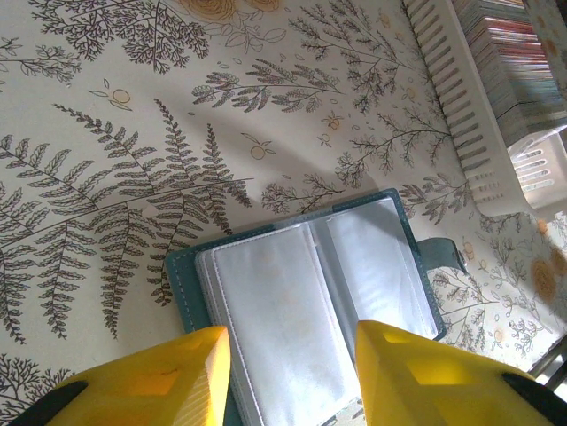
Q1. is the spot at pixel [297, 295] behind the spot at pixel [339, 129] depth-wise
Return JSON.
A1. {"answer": false}

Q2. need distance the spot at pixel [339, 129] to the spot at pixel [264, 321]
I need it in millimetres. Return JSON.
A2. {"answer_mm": 136}

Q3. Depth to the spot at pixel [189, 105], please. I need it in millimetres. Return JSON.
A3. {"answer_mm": 181}

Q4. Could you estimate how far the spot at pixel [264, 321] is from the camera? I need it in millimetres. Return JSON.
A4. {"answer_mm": 159}

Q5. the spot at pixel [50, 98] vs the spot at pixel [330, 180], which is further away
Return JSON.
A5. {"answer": "spot at pixel [330, 180]"}

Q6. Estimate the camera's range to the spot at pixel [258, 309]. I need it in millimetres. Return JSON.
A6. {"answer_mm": 159}

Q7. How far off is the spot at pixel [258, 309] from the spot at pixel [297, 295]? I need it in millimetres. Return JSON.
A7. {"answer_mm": 23}

